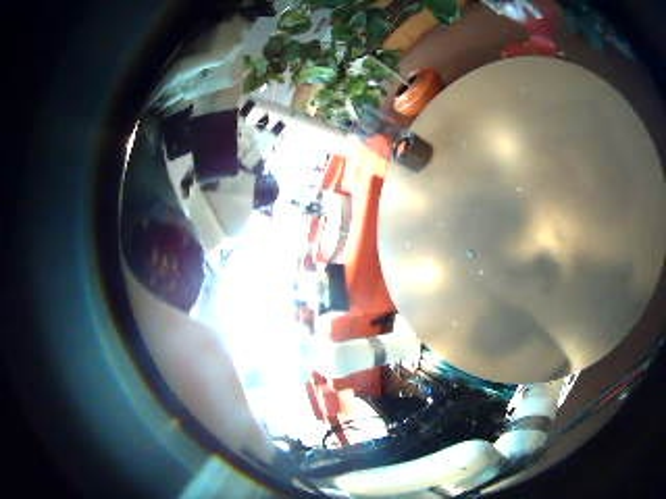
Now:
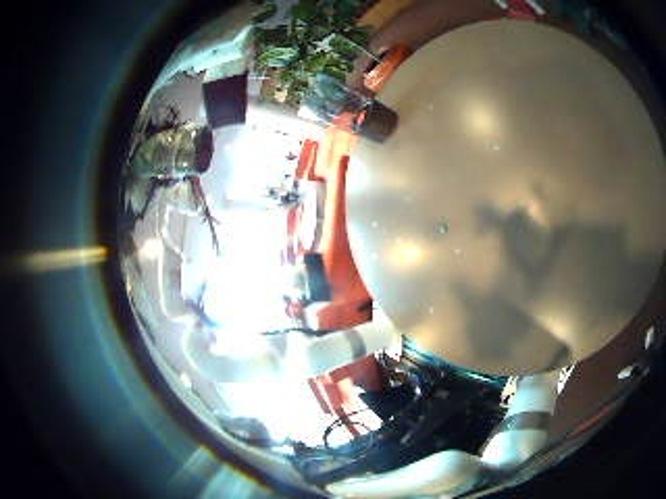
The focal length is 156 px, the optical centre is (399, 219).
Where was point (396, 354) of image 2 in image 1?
[412, 365]
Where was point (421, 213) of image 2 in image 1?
[452, 238]
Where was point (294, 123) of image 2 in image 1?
[324, 137]
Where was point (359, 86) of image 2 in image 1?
[389, 109]
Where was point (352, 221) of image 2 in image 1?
[385, 240]
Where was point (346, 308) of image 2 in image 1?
[361, 319]
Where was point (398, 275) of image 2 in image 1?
[426, 292]
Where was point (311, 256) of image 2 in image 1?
[333, 267]
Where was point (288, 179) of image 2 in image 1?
[312, 190]
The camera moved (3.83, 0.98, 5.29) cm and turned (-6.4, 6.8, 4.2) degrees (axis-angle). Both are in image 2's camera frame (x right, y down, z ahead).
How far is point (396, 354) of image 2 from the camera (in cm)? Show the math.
Same point in image 1: (412, 365)
Lens distortion: too large to triangulate
Depth ≈ 41.1 cm
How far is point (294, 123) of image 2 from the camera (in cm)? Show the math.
Same point in image 1: (324, 137)
Lens distortion: too large to triangulate
Depth ≈ 218.2 cm
